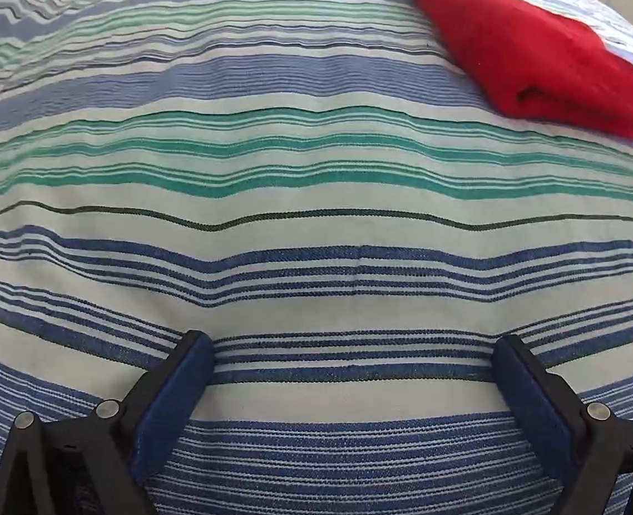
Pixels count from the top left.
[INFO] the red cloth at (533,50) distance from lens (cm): 16
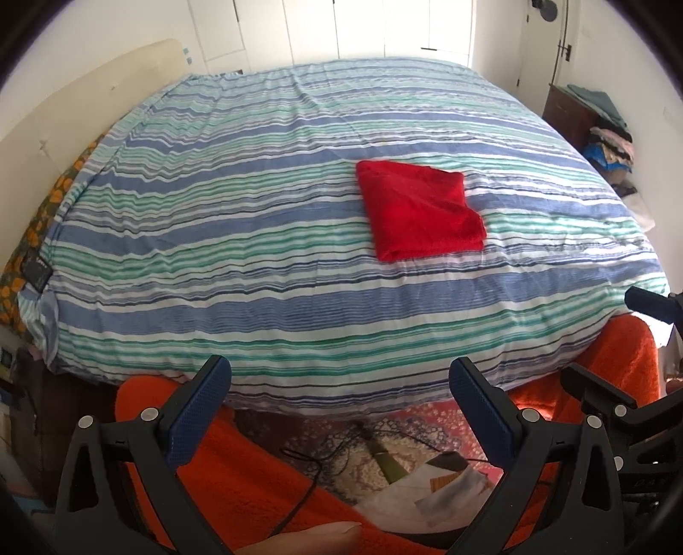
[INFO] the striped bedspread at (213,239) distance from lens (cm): 44
